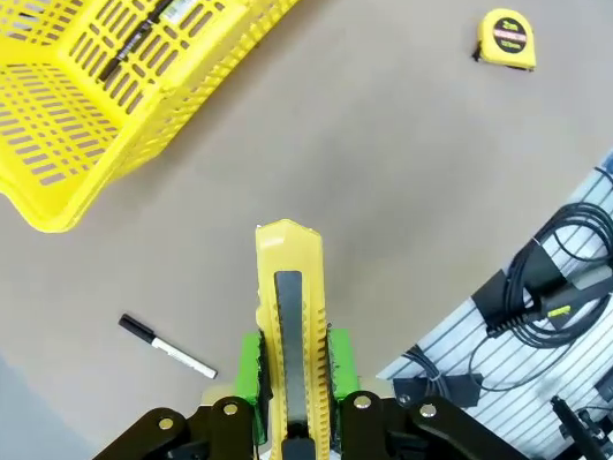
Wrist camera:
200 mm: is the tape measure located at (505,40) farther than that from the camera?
yes
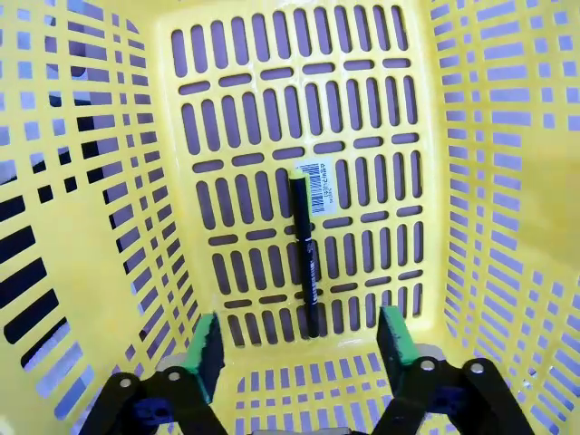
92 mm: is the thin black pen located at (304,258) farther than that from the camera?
yes
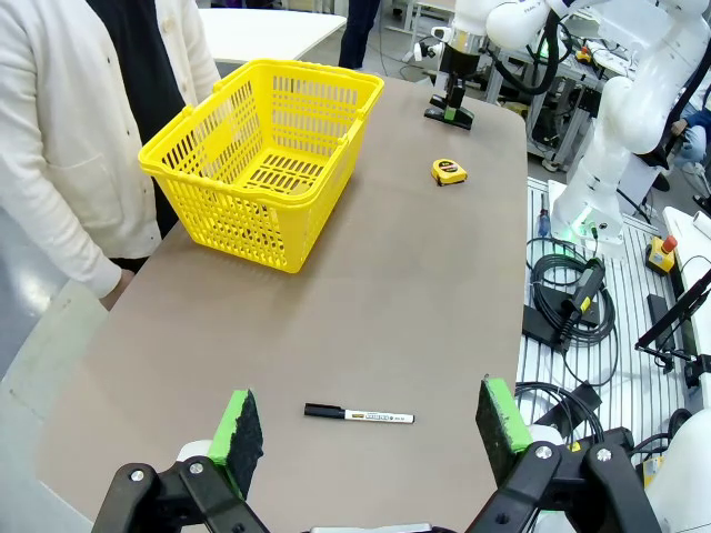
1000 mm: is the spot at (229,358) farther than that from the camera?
no
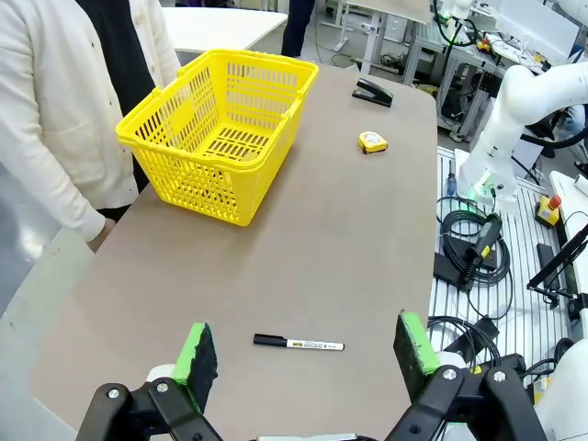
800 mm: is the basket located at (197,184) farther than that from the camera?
no
